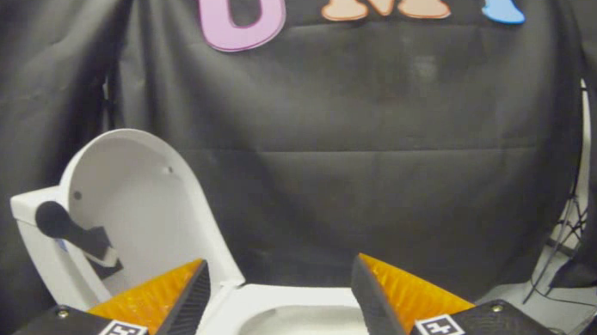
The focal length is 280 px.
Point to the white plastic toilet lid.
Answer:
(137, 204)

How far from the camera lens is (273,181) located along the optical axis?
0.786 meters

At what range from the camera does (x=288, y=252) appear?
0.807 m

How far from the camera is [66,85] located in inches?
21.21

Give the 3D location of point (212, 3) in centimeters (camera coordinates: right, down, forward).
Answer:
(-27.5, -61.0, 73.9)

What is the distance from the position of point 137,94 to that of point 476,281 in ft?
4.070

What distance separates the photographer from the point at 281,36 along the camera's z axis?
71.8 cm

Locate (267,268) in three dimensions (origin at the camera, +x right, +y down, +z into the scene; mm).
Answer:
(-93, 367, 837)

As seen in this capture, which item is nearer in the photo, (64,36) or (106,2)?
(64,36)

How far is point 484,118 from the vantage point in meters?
0.618

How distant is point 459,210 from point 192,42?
38.84 inches

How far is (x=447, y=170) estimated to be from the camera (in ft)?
2.167

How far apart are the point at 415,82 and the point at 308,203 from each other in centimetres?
46.9

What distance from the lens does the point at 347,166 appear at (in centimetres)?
72.8

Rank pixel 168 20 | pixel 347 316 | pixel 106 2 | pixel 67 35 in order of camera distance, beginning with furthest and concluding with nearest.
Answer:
1. pixel 168 20
2. pixel 106 2
3. pixel 67 35
4. pixel 347 316

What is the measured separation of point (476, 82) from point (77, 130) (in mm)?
1083

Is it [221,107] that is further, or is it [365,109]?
[221,107]

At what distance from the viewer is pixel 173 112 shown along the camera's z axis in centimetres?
81.6
